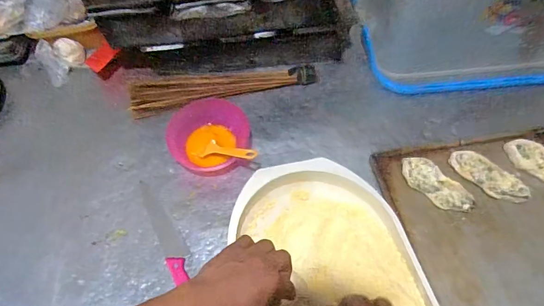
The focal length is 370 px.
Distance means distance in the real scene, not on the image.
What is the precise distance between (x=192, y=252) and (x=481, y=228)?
44.1 cm

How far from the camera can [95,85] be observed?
0.74m

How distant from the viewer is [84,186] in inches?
25.85

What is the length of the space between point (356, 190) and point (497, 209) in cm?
22.2

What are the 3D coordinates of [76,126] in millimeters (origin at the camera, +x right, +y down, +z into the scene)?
(-400, -53, 717)

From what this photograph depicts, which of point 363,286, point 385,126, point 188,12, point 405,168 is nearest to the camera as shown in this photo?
point 363,286

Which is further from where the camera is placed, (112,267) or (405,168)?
(405,168)

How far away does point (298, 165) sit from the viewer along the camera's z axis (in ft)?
1.92

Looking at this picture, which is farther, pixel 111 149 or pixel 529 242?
pixel 111 149

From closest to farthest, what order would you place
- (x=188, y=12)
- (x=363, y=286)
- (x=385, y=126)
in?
(x=363, y=286)
(x=188, y=12)
(x=385, y=126)

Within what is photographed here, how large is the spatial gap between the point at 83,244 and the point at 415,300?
19.88 inches

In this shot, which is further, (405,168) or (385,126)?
(385,126)

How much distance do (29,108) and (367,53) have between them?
693 millimetres

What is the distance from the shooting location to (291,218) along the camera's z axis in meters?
0.58

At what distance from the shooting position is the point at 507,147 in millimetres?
648

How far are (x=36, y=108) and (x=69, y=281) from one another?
372mm

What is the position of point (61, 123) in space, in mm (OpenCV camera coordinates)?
(-429, -61, 711)

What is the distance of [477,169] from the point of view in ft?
2.03

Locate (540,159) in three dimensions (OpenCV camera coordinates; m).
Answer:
(0.424, 0.011, 0.635)

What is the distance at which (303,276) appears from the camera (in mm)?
519

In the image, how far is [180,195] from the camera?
2.020 ft

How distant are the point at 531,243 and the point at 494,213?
0.06 meters

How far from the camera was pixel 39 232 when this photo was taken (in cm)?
59.5
